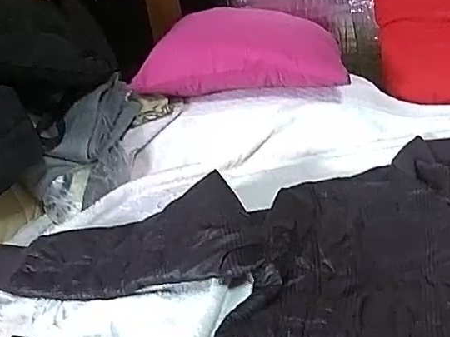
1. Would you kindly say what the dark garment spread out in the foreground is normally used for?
Wearing as clothing
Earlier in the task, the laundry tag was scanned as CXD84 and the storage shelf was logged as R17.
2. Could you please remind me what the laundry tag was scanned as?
CXD84
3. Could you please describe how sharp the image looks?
The image is somewhat soft and grainy, with little fine detail.
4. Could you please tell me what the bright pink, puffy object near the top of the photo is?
A pillow
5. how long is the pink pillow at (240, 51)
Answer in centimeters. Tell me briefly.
It's 38.0 cm long.
